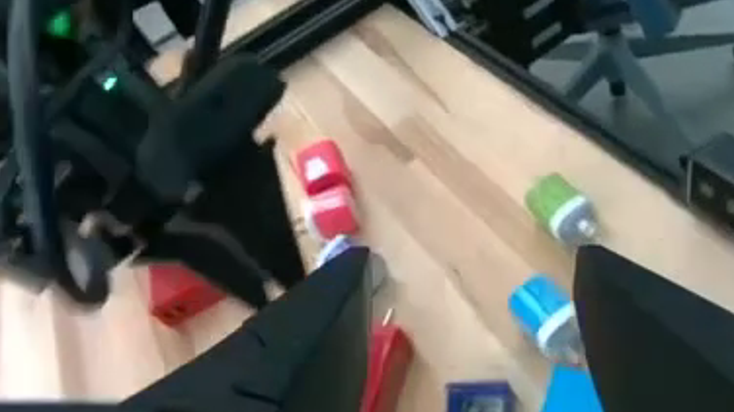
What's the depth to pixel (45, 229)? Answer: about 26.6 cm
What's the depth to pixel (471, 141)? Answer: about 48.2 cm
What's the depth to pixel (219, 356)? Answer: about 7.0 cm
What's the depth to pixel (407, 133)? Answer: about 51.6 cm
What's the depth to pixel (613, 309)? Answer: about 8.8 cm
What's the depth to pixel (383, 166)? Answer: about 50.2 cm
